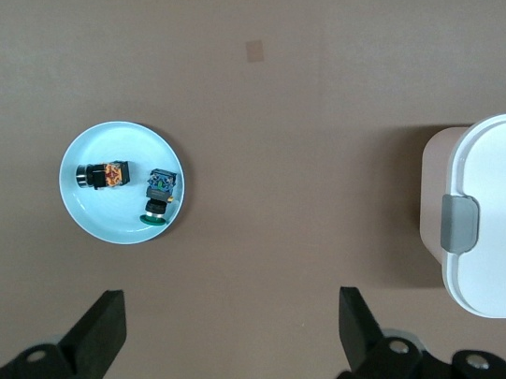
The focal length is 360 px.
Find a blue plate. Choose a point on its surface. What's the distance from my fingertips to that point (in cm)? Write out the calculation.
Where the fingertips would meet: pixel (234, 295), depth ≈ 16.4 cm
Blue plate: pixel (108, 212), depth ≈ 55.4 cm
Forward = object depth − fingertip depth = 55.4 − 16.4 = 39.0 cm
Right of the fingertips ≈ -21.9 cm
Down from the fingertips ≈ 2.1 cm
Total distance = √(forward² + right² + down²) = √(39.0² + (-21.9)² + 2.1²) = 44.8 cm
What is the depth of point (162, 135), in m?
0.540
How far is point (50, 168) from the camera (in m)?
0.549
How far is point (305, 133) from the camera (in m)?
0.535
